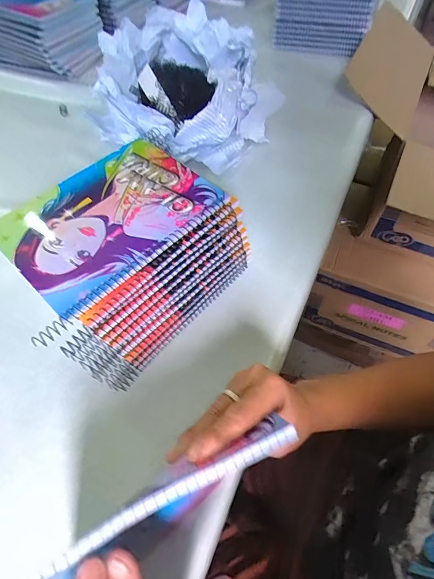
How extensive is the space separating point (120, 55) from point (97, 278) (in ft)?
1.61

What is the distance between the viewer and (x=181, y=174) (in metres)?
0.38

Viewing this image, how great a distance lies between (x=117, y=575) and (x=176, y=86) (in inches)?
25.36

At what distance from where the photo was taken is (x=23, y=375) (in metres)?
0.40

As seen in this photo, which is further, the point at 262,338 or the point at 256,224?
the point at 256,224

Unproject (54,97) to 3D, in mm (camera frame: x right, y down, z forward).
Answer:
(-324, -383, 702)

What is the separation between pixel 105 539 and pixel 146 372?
0.20 m

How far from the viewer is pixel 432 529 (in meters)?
0.23

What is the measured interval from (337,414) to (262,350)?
4.64 inches

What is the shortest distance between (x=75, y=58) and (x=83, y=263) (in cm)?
63.1

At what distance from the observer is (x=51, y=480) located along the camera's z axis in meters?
0.35

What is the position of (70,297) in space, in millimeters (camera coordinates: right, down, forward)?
(-123, 6, 304)

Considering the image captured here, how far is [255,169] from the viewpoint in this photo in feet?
1.83

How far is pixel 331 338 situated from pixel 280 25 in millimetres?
851

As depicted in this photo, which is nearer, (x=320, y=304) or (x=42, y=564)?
(x=42, y=564)

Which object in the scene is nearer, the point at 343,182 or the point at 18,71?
the point at 343,182

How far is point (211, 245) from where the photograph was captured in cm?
38.1

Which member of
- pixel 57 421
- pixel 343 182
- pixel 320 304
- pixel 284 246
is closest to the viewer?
pixel 57 421

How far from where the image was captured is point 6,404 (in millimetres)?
387

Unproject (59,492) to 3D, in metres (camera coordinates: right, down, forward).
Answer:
(-0.144, 0.185, 0.342)

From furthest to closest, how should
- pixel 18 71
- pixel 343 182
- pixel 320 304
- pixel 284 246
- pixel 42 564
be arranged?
pixel 320 304, pixel 18 71, pixel 343 182, pixel 284 246, pixel 42 564

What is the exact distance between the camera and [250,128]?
0.58 m

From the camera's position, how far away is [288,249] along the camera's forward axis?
0.50 meters
